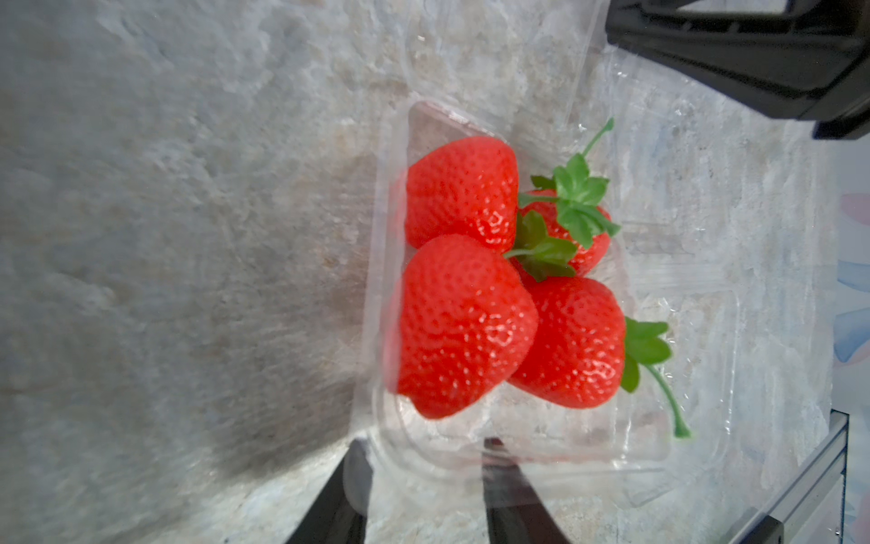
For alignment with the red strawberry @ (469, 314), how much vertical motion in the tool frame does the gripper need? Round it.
Nudge it 0.04 m up.

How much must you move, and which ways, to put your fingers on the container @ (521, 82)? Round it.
The fingertips need to go 0.04 m to the right, 0.10 m up and 0.10 m forward.

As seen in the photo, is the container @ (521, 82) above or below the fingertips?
The container @ (521, 82) appears above the fingertips in the photo.

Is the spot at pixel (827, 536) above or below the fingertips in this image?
The spot at pixel (827, 536) appears below the fingertips in the image.

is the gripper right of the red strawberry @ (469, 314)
no

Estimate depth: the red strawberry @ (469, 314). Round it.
About 0.08 m from the camera.

